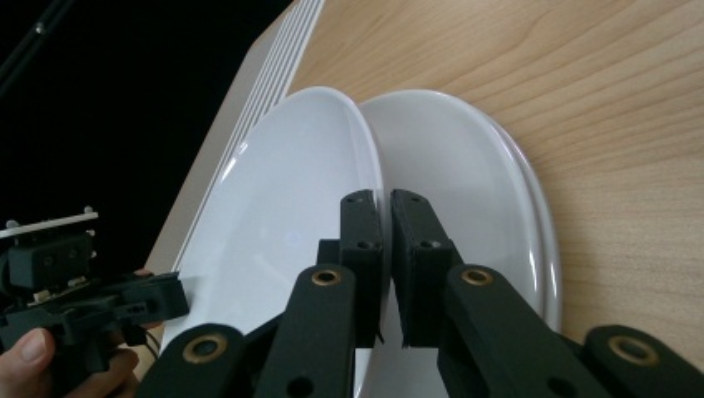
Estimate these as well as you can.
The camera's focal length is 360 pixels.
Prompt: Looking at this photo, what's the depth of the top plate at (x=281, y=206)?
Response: About 0.213 m.

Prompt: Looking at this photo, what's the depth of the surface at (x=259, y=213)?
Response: About 0.226 m.

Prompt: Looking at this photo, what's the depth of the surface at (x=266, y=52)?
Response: About 0.586 m.

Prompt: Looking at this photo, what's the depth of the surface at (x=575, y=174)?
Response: About 0.118 m.

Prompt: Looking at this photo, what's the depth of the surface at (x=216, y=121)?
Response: About 0.637 m.

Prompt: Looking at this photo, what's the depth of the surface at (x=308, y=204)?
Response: About 0.196 m.

